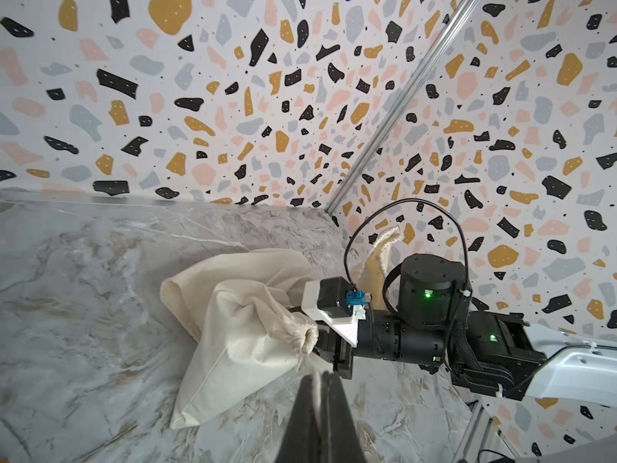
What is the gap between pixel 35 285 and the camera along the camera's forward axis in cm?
36.4

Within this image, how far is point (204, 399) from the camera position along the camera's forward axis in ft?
1.080

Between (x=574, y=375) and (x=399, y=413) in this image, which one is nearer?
(x=574, y=375)

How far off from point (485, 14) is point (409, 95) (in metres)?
0.234

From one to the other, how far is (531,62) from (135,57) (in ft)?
2.690

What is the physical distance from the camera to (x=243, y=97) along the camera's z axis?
1.800 feet

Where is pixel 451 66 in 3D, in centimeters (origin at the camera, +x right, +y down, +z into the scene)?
(39.6, -42.4, 71.1)

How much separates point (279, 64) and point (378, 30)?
256 millimetres

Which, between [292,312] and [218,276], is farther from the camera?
[218,276]

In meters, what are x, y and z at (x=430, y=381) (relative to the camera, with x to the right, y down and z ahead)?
(0.312, 0.359, 0.635)

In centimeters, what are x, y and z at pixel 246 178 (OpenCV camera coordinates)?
(-16.1, -12.7, 69.4)

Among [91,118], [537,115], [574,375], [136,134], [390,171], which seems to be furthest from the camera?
[390,171]

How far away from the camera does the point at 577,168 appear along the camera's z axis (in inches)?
21.82

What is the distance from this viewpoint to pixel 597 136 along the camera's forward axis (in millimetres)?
532

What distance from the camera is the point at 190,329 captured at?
422 millimetres

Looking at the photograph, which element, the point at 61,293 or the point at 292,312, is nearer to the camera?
the point at 292,312

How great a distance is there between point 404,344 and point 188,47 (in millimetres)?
527

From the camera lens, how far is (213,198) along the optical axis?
2.238 ft

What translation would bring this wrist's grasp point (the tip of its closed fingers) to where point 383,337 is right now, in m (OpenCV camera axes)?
(0.083, 0.063, 0.205)

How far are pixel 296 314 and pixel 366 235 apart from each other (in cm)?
63.5

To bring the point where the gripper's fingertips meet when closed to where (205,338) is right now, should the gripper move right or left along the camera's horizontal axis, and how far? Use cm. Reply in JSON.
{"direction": "left", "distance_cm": 13.4}

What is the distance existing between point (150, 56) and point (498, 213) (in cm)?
80.3

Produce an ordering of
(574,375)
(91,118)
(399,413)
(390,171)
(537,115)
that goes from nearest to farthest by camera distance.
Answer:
1. (574,375)
2. (91,118)
3. (399,413)
4. (537,115)
5. (390,171)

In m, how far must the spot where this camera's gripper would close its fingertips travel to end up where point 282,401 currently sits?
0.392

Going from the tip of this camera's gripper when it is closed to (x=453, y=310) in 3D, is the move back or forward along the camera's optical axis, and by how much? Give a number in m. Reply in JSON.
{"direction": "forward", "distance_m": 0.167}

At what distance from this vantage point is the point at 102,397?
1.051ft

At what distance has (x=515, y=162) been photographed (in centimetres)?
62.7
